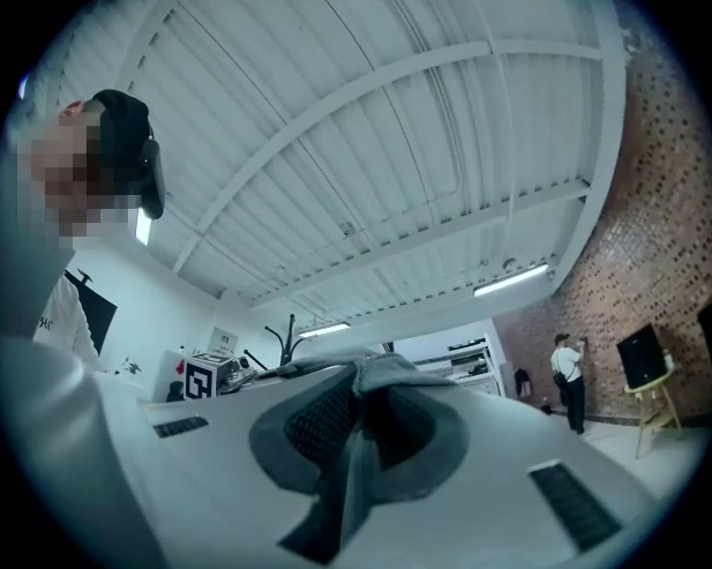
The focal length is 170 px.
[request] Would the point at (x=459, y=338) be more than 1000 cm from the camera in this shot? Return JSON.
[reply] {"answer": false}
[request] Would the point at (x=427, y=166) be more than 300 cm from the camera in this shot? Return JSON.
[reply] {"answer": false}
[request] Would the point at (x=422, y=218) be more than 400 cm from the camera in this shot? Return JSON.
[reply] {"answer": false}
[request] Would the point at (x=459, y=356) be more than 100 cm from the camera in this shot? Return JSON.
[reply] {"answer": true}
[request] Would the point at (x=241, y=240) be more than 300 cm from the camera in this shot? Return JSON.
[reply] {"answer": false}
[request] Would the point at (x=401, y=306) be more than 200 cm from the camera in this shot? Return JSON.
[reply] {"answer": true}
